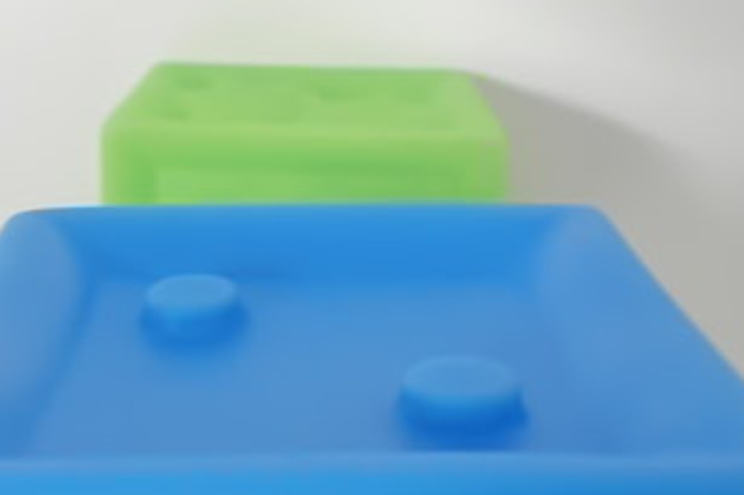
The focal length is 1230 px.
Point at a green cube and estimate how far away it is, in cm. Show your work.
Pixel: (203, 132)
Edges: (103, 134), (503, 134)
Size in pixels = 503 - 103 = 400 px
True size ≈ 5.3 cm
Distance from the camera = focal length * true size / size in pixels = 1230 * 5.3 / 400 = 16.3 cm
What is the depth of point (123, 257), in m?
0.103
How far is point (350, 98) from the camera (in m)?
0.184
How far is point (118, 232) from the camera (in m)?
0.104
